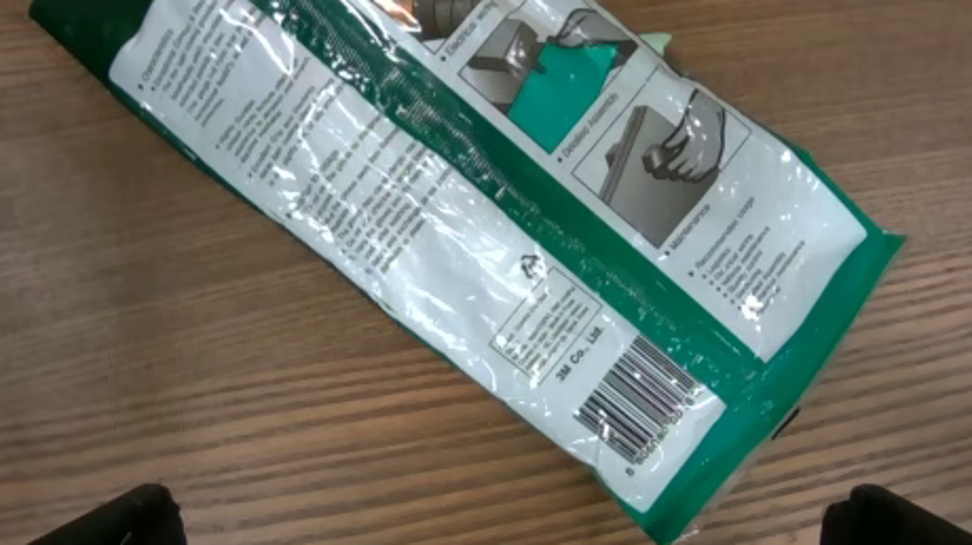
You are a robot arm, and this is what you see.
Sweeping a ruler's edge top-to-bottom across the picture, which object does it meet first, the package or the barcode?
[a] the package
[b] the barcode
a
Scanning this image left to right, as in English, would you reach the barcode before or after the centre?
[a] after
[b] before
a
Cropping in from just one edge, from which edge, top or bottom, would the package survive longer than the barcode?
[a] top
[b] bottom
b
